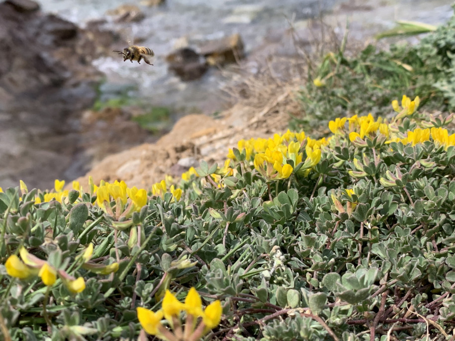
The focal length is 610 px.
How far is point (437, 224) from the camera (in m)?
0.275
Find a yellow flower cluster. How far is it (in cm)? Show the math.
Pixel: (51, 272)
Opposite edges: (5, 266), (116, 270)
Apparent size = sqrt((116 - 5)^2 + (270 - 266)^2) = 111 px
Real size: about 3.8 cm
Distance from the camera = focal length * real size / apparent size = 610 * 3.8 / 111 = 20.9 cm
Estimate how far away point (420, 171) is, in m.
0.290
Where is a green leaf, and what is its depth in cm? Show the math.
Pixel: (78, 217)
Opposite edges: (74, 235), (82, 203)
Apparent size = sqrt((82 - 74)^2 + (235 - 203)^2) = 33 px
Real size: about 1.3 cm
Distance from the camera = focal length * real size / apparent size = 610 * 1.3 / 33 = 24.0 cm
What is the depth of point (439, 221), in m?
0.274
